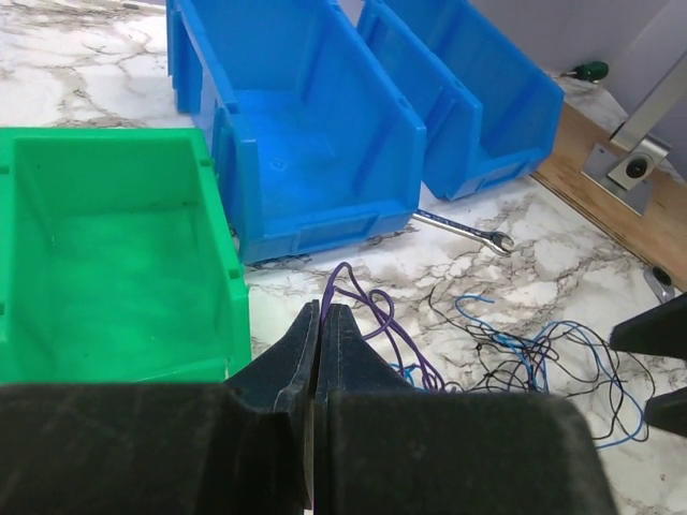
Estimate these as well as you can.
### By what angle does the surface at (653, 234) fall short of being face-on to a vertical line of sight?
about 1 degree

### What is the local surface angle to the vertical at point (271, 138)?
about 89 degrees

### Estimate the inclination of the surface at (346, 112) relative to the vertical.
about 0 degrees

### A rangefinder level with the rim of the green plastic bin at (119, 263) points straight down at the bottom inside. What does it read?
about 8 cm

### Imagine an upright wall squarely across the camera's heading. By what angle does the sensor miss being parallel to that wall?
about 52 degrees

